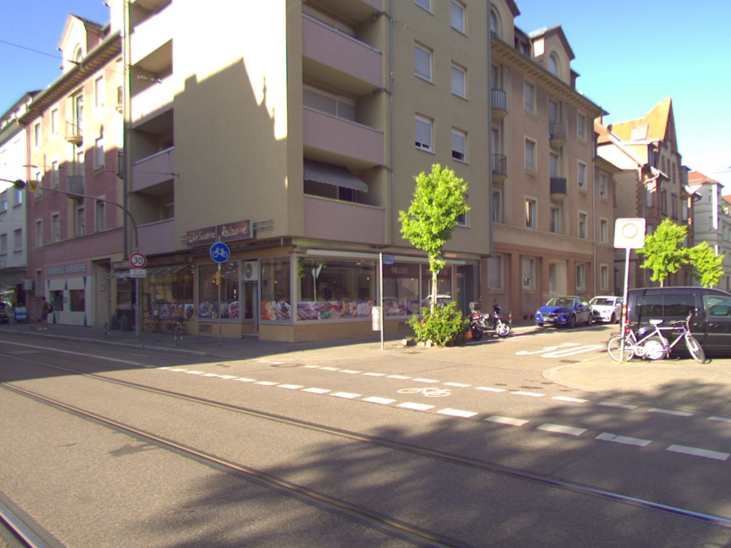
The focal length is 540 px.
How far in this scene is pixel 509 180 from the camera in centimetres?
2765

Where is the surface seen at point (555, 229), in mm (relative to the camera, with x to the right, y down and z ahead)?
(11721, -2640, 32213)

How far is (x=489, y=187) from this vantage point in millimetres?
24553

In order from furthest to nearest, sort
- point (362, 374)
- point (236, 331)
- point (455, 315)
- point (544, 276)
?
point (544, 276)
point (236, 331)
point (455, 315)
point (362, 374)

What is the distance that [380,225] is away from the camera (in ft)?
64.2

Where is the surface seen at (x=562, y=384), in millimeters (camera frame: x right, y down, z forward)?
(3485, 1884, 9163)

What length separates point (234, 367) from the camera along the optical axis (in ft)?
40.8

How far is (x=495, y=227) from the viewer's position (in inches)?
1039

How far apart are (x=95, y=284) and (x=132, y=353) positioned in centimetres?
1558

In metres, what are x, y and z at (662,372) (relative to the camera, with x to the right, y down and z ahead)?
(5.77, 1.87, 9.98)

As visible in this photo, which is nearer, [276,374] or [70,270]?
[276,374]

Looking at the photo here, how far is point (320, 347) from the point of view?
651 inches

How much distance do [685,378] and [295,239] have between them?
11918mm

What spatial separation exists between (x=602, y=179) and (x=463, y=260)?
63.4ft

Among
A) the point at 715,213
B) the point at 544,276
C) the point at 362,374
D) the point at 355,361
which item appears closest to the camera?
the point at 362,374

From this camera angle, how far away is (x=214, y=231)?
18952 mm

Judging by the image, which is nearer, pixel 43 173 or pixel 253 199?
pixel 253 199

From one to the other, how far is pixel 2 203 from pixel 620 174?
49688 mm

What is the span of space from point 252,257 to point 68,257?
19091mm

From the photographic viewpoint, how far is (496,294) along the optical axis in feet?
87.3

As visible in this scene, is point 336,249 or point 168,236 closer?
point 336,249

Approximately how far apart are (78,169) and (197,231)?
17334 mm

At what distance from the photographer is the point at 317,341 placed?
18.0 metres
